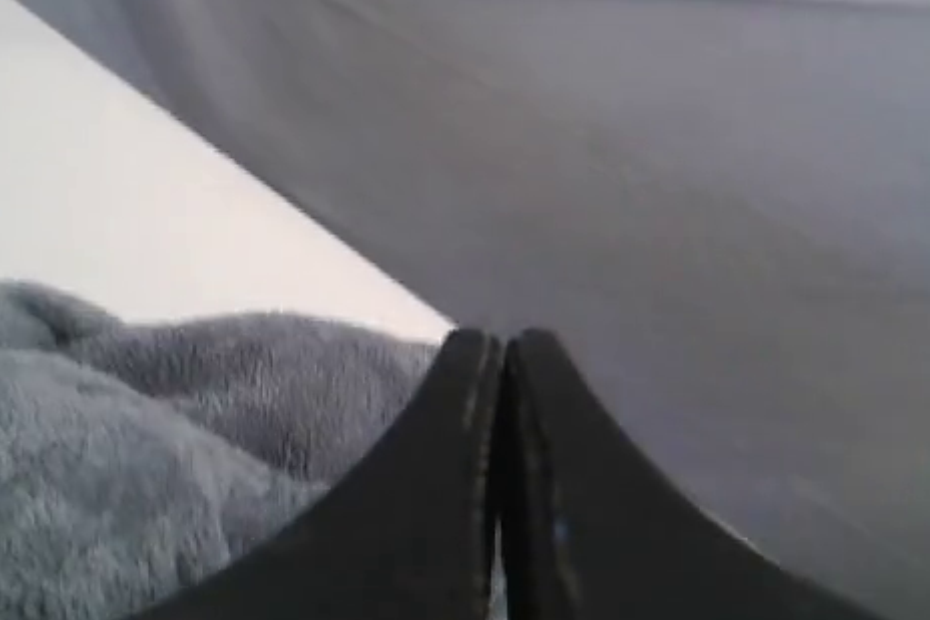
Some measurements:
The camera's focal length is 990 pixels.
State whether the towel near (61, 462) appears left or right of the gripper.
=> It's left for the towel near (61, 462).
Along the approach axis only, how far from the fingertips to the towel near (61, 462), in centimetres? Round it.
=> It's 10 cm.
